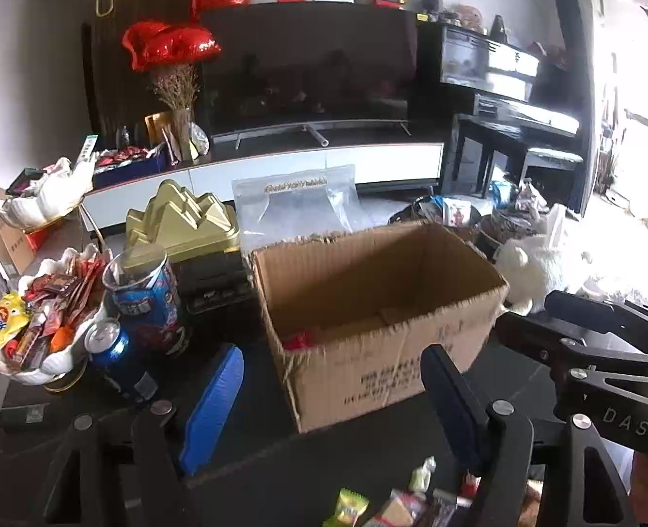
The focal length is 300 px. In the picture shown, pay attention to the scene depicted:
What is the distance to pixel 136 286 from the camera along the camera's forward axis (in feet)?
0.979

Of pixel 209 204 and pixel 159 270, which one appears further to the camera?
pixel 209 204

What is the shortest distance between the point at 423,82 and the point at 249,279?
5.589 feet

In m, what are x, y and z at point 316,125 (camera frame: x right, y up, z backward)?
(-0.048, 0.773, -1.542)

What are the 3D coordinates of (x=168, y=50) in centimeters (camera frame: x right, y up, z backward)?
(-65.8, 89.7, -88.6)

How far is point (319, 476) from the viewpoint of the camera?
0.254 m

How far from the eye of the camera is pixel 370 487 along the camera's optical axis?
240 millimetres

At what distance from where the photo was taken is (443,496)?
21.3 cm

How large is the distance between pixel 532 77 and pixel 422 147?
47.21 inches

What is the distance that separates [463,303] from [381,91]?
163.9 cm

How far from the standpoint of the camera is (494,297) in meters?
0.250

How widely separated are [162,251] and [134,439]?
1.320 feet

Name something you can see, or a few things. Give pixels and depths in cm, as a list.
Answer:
- cardboard box (379, 310): 42.5 cm
- dark table (263, 489): 23.9 cm

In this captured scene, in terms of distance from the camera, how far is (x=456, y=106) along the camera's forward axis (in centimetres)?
130.9

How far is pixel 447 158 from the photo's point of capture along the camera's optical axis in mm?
1498

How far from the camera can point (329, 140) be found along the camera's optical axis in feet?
4.578

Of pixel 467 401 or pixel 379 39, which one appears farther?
pixel 379 39
